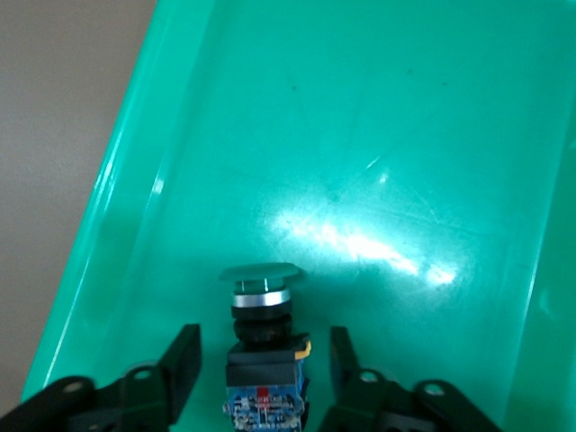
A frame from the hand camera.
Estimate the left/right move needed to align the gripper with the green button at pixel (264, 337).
0.1 cm left

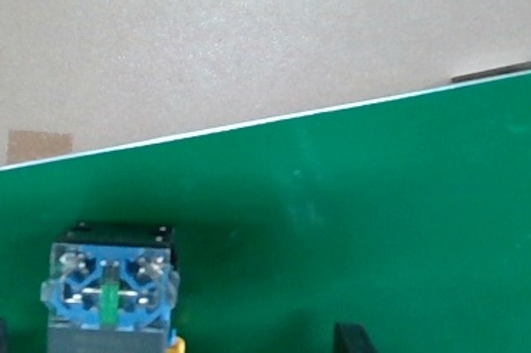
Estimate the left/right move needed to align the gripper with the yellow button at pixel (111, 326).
1.6 cm left

